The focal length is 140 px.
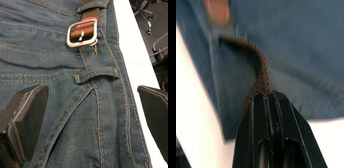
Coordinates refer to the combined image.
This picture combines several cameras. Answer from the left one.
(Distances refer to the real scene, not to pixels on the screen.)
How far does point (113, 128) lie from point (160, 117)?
0.07m

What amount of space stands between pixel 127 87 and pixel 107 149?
77mm

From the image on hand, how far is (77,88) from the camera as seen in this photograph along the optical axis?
0.516 feet

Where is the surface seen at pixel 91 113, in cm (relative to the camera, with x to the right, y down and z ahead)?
(0.7, 3.1, 14.3)

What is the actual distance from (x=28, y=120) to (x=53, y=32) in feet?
0.55

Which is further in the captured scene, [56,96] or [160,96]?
[56,96]

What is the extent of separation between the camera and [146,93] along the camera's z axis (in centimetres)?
9.1

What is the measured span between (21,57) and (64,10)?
0.13m

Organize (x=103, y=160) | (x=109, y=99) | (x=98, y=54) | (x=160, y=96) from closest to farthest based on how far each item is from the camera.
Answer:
(x=160, y=96) → (x=103, y=160) → (x=109, y=99) → (x=98, y=54)

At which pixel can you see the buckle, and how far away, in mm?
(81, 32), 183 mm

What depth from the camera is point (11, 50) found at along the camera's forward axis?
17.3cm

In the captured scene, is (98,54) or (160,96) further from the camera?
(98,54)

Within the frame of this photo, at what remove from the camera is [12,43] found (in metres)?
0.18

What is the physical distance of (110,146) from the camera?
12.5 cm

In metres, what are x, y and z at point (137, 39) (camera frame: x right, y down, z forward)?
(0.113, -0.094, 0.287)

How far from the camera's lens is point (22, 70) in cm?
16.6

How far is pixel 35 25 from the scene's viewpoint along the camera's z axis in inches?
8.11

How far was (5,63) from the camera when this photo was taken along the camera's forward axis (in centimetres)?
16.5
